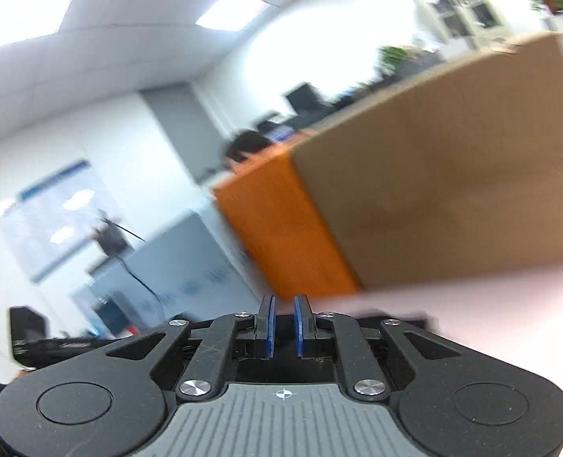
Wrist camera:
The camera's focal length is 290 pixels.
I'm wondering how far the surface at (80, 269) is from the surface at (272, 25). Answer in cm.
The vector from the surface at (272, 25) to the surface at (80, 269) has a length of 380.5 centimeters.
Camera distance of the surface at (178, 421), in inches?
The surface at (178, 421) appears at a camera distance of 1.8 inches.
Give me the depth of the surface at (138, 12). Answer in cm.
Relative to the camera, the surface at (138, 12) sits at a depth of 200.0 centimeters.
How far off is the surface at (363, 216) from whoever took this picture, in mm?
Along the camera's viewing axis, the surface at (363, 216) is 448 millimeters out.
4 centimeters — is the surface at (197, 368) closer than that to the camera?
no
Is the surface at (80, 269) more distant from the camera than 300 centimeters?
no
